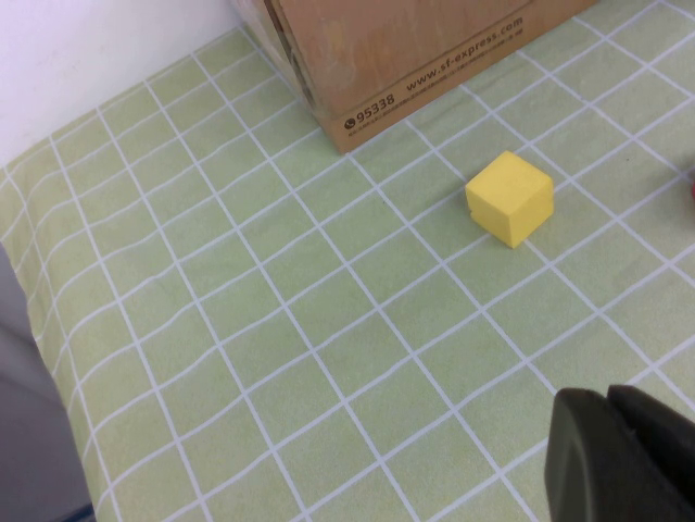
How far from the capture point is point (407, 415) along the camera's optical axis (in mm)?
365

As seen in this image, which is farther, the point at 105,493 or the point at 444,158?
the point at 444,158

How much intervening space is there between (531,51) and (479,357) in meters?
0.245

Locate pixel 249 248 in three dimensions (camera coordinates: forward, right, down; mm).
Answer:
(459, -66, -15)

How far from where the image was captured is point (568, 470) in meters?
0.100

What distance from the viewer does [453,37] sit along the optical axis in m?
0.441

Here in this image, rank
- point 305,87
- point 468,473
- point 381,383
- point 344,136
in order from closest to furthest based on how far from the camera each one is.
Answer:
1. point 468,473
2. point 381,383
3. point 305,87
4. point 344,136

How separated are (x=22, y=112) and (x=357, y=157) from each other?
0.308 meters

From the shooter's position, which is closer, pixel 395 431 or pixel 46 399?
pixel 395 431

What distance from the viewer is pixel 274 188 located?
0.482 meters

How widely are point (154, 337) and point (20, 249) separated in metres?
0.188

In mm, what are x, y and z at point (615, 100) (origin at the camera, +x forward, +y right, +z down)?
(441, 181, -113)

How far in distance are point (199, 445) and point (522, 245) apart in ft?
0.750

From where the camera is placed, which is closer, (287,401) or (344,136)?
(287,401)

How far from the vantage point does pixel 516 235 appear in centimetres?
39.4

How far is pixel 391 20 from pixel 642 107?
17.4 cm

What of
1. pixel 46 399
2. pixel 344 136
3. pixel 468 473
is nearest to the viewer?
pixel 468 473

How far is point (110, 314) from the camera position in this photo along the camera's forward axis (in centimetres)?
45.8

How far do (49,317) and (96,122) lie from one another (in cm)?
18.7

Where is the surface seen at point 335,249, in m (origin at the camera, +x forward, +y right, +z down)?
(0.439, -0.006, -0.014)

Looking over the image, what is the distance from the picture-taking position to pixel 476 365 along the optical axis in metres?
0.370

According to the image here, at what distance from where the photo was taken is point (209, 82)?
1.862ft

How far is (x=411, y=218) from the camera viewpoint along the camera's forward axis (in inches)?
17.14
